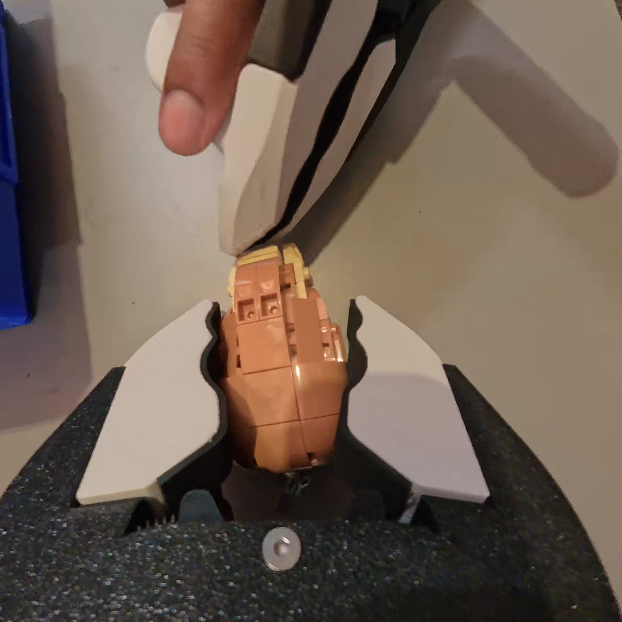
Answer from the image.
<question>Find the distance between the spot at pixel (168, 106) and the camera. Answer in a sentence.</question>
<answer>I'd say 9.1 centimeters.</answer>
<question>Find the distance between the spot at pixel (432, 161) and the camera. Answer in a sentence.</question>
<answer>I'd say 16.6 centimeters.</answer>
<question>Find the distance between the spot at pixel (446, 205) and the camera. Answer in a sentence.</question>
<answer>I'd say 16.2 centimeters.</answer>
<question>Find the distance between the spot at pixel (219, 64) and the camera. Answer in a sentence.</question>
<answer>I'd say 8.8 centimeters.</answer>
